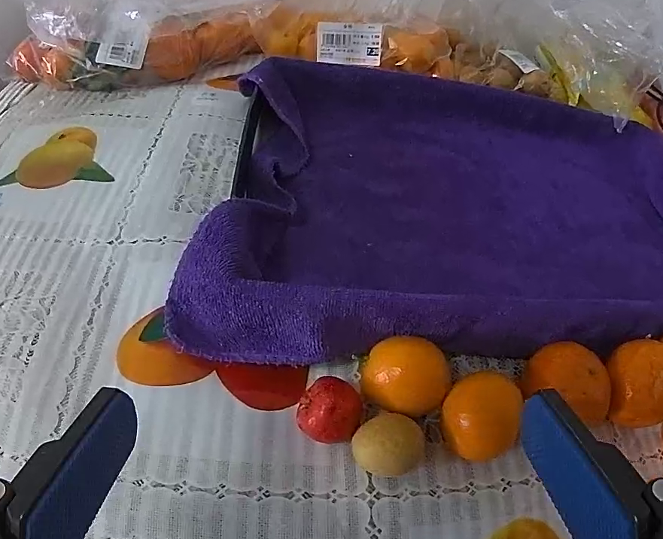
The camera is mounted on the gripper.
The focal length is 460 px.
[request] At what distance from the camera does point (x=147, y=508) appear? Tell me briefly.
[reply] Point (x=147, y=508) appears at a camera distance of 0.140 m.
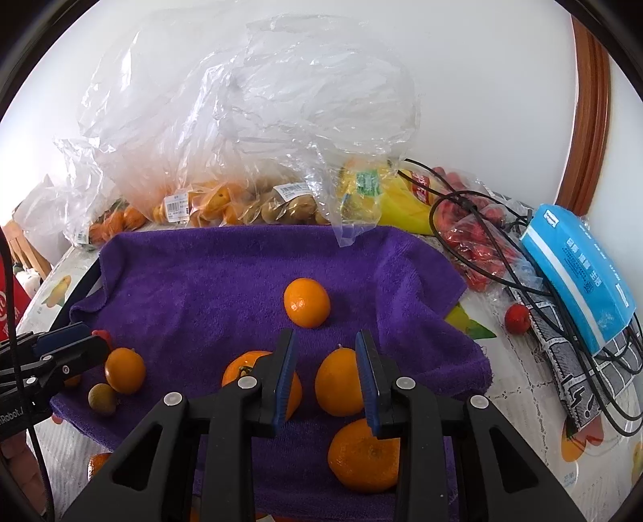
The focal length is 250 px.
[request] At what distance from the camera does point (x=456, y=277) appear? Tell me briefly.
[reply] Point (x=456, y=277) appears at a camera distance of 0.185 m.
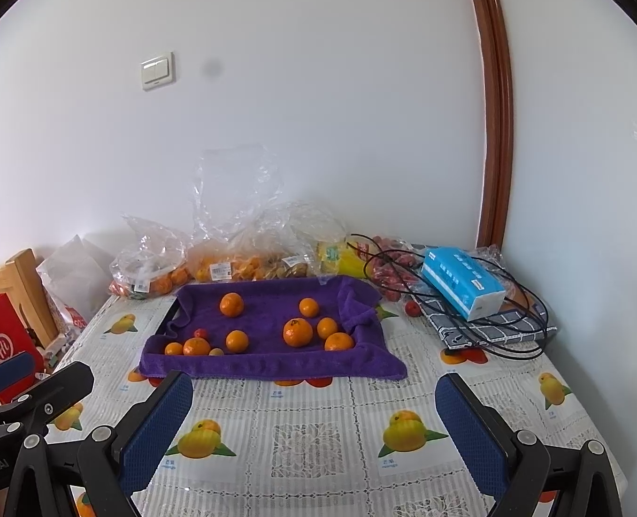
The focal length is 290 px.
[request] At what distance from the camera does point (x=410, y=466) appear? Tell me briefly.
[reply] Point (x=410, y=466) appears at a camera distance of 0.236 m.
